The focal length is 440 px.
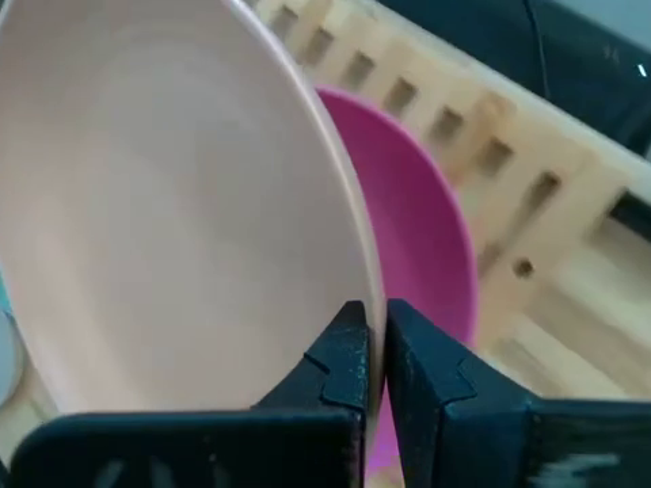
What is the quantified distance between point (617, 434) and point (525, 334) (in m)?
0.348

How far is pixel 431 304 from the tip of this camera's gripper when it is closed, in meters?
0.101

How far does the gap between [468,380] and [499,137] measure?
15.8 centimetres

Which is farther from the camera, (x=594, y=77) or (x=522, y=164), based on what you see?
(x=594, y=77)

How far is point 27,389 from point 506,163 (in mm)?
689

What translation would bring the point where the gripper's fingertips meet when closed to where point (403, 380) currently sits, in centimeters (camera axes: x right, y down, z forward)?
(0.2, 0.6, -2.8)

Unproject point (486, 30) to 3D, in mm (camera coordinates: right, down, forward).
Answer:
(142, -188, 383)

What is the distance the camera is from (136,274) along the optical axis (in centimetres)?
17.2

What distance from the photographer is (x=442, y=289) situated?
7.70 inches

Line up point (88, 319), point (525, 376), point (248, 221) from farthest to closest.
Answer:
point (525, 376), point (88, 319), point (248, 221)

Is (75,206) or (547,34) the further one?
(547,34)

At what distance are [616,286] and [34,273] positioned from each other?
366mm

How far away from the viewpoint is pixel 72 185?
173mm

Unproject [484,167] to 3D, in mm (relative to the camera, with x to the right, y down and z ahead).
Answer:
(74, -35, 201)

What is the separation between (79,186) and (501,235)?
0.179 meters

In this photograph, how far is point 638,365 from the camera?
31.8cm

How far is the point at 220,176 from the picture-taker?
138 mm

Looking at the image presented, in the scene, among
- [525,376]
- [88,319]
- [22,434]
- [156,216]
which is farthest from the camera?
[22,434]

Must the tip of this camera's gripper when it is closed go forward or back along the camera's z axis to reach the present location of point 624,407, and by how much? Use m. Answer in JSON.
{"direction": "back", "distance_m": 0.073}

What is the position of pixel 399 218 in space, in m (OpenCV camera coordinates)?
(0.035, -0.012, 0.207)

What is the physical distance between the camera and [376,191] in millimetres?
210

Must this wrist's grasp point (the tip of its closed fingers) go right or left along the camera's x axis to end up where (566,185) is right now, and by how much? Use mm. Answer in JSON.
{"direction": "right", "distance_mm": 91}

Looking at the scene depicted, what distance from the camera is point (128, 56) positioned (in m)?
0.139

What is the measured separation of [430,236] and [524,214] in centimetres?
4.3

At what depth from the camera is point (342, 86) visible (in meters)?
0.227

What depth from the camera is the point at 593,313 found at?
33.0cm

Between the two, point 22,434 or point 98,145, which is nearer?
point 98,145
